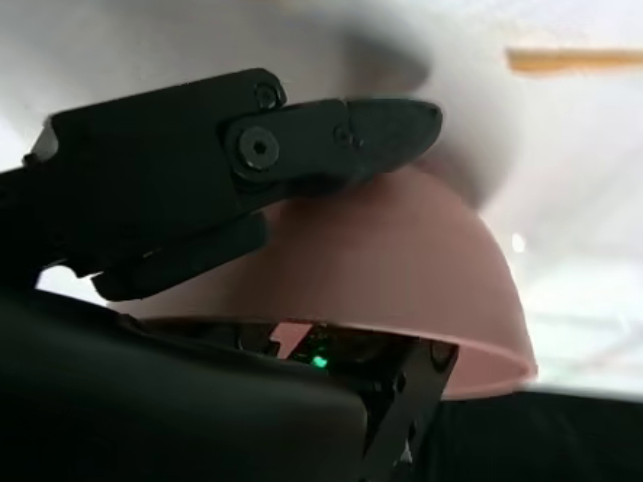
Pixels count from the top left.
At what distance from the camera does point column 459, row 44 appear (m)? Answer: About 0.140 m
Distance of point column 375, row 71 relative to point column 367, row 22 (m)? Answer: About 0.017 m
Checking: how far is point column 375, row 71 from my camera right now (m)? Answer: About 0.153 m
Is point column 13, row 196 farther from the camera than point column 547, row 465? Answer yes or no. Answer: No
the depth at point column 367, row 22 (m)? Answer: About 0.138 m
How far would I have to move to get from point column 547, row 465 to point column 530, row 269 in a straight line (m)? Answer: About 0.635 m
